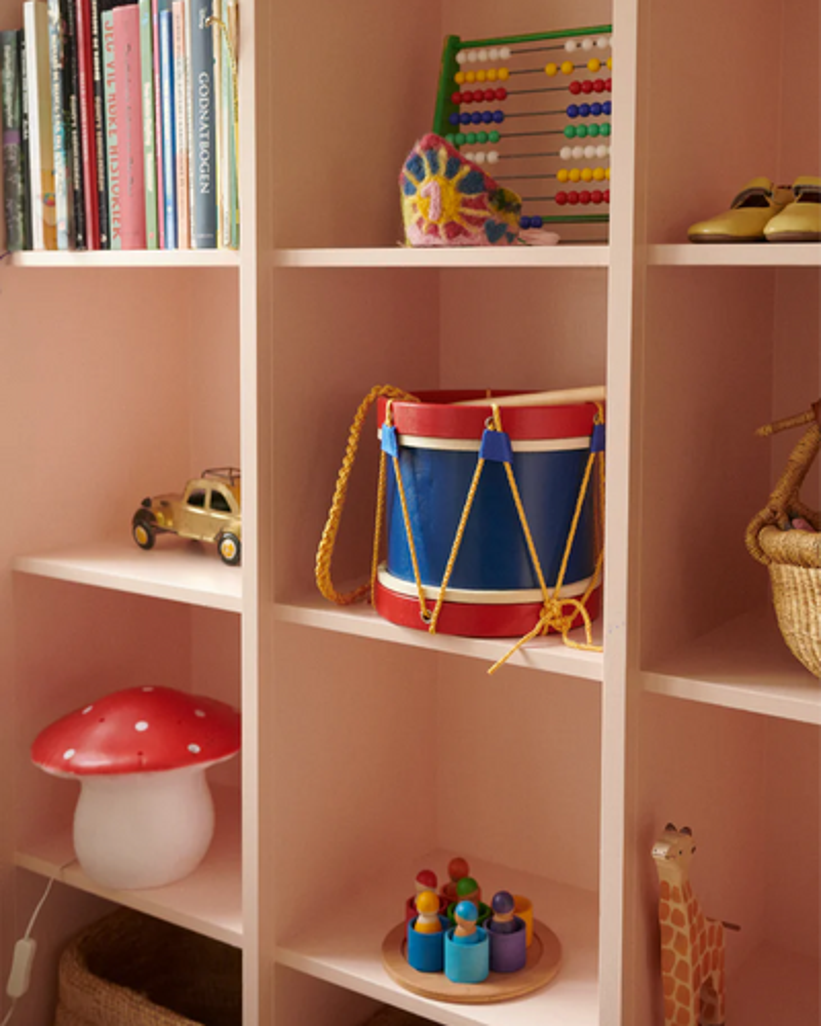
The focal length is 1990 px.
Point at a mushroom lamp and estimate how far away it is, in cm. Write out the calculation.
Position in the image: (140, 780)
Endpoints: (124, 889), (157, 688)
Size in pixels = sqrt((157 - 124)**2 + (889 - 688)**2) = 204 px
Actual size ~ 22.3 cm
Depth = focal length * actual size / size in pixels = 1990 * 22.3 / 204 = 217.5 cm
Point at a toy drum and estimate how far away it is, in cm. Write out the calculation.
Position in the image: (493, 511)
Endpoints: (464, 635), (501, 392)
Size in pixels = sqrt((501 - 464)**2 + (635 - 392)**2) = 246 px
Actual size ~ 23.3 cm
Depth = focal length * actual size / size in pixels = 1990 * 23.3 / 246 = 188.5 cm
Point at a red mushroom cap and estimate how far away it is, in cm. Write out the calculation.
Position in the image: (138, 735)
Endpoints: (31, 747), (239, 723)
Size in pixels = sqrt((239 - 31)**2 + (747 - 723)**2) = 209 px
Actual size ~ 22.8 cm
Depth = focal length * actual size / size in pixels = 1990 * 22.8 / 209 = 217.1 cm
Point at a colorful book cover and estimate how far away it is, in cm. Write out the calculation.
Position in the image: (111, 130)
Endpoints: (107, 11), (115, 249)
Size in pixels = sqrt((115 - 107)**2 + (249 - 11)**2) = 238 px
Actual size ~ 25.6 cm
Depth = focal length * actual size / size in pixels = 1990 * 25.6 / 238 = 214.1 cm
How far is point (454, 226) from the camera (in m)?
1.909
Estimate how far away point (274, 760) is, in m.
2.068
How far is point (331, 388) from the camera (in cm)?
207.5
